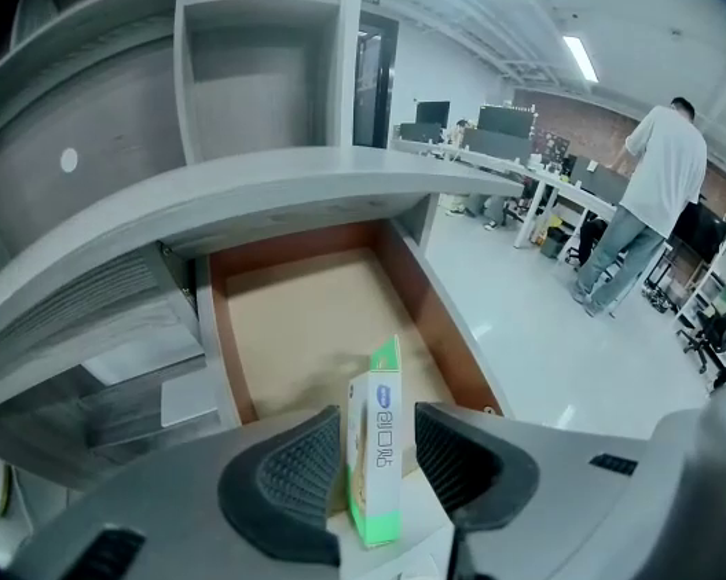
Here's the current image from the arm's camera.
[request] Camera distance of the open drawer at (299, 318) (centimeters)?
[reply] 19.9 cm.
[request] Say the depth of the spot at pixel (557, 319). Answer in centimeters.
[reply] 104.9 cm.
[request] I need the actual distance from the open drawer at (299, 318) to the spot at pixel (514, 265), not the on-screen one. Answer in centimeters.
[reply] 189.4 cm.
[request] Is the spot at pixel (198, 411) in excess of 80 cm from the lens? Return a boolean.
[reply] False
